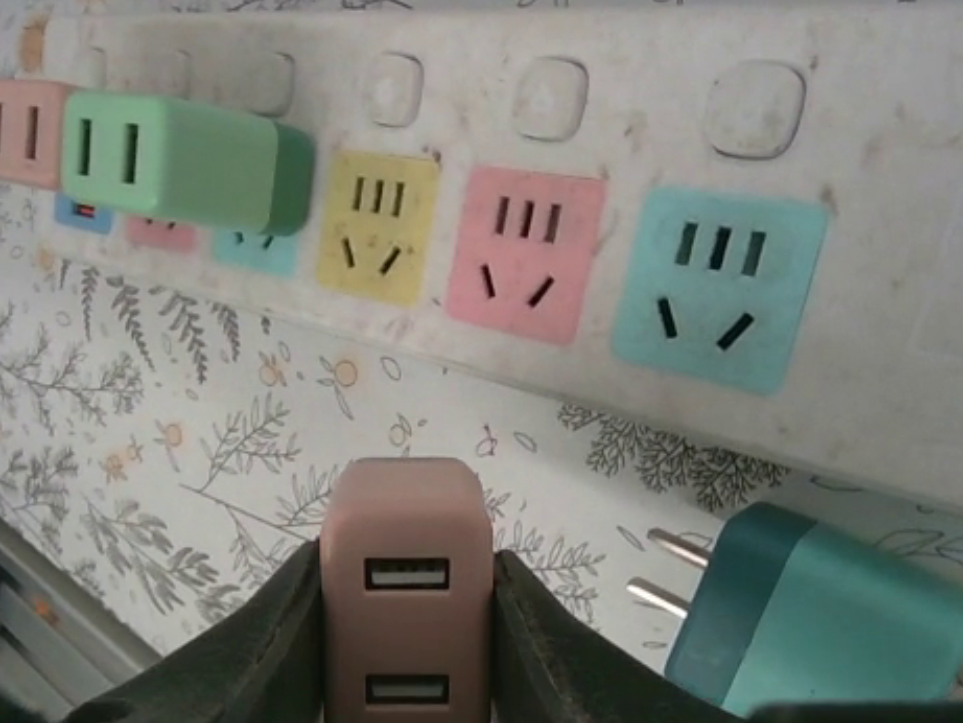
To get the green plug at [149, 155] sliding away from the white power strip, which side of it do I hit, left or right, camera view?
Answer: right
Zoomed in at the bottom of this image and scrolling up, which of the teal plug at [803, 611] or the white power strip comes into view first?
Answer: the teal plug
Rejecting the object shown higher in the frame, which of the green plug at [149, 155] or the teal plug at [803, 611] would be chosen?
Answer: the teal plug
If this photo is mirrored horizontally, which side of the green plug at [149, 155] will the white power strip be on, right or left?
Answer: left
